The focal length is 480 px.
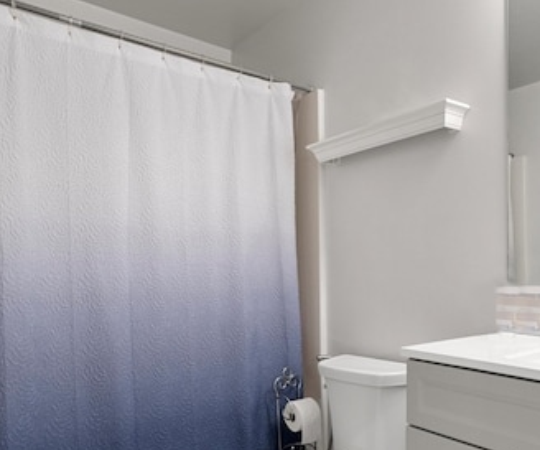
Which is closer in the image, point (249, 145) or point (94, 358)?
point (94, 358)

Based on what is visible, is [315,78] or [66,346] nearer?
[66,346]

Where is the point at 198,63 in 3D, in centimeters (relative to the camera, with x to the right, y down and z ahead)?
(-25, -62, 206)

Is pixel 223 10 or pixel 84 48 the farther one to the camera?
pixel 223 10

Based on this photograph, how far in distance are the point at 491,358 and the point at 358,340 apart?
1042 millimetres

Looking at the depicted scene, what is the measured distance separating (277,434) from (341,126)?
1.38m

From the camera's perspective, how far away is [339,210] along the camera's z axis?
2.13 meters

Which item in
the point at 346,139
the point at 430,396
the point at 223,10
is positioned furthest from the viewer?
the point at 223,10

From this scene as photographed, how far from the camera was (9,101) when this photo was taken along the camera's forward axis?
1714 mm

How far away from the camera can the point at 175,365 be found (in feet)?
6.10

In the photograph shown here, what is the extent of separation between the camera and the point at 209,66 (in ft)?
6.85

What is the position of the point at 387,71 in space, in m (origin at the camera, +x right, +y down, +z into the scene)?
(0.48, -0.60, 1.91)

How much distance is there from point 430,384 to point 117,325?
1.14 m

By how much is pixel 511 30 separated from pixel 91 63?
1.40 meters

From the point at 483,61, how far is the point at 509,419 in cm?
117

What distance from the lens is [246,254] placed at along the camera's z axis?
2047 mm

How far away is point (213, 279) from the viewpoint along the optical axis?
1970 millimetres

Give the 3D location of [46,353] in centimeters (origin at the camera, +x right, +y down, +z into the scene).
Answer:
(-69, 42, 165)

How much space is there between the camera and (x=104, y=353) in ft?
5.71

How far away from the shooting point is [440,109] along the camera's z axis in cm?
156

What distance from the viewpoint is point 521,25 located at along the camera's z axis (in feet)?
4.70

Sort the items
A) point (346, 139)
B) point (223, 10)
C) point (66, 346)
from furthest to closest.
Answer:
1. point (223, 10)
2. point (346, 139)
3. point (66, 346)

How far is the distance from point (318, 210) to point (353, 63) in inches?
25.5
